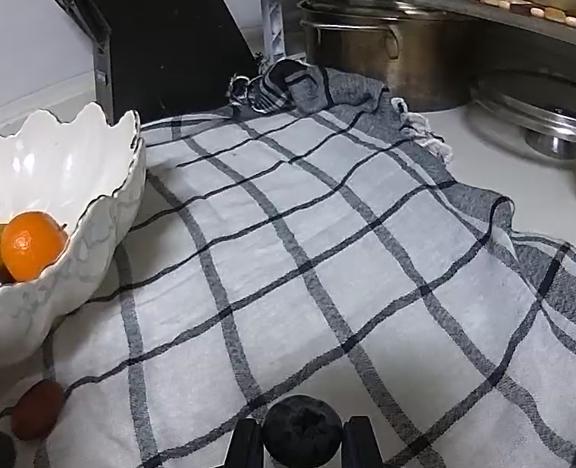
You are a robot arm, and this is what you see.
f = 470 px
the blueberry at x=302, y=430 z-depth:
109 mm
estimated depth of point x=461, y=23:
401 mm
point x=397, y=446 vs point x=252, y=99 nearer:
Point x=397, y=446
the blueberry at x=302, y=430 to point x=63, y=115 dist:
491 mm
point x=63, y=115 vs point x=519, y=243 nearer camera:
Point x=519, y=243
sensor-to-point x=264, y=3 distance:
493 mm
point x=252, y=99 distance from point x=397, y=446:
363 mm
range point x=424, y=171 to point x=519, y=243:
99 mm
